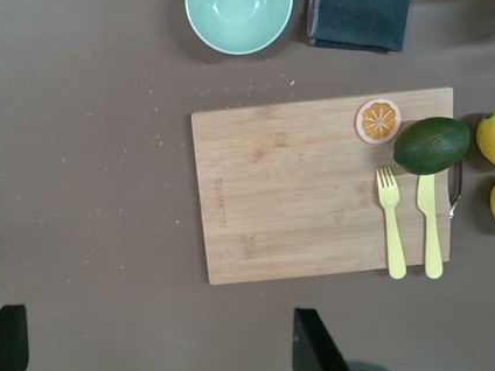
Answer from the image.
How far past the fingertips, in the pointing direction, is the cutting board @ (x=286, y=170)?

41.8 centimeters along the approach axis.

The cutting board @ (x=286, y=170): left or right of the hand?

right

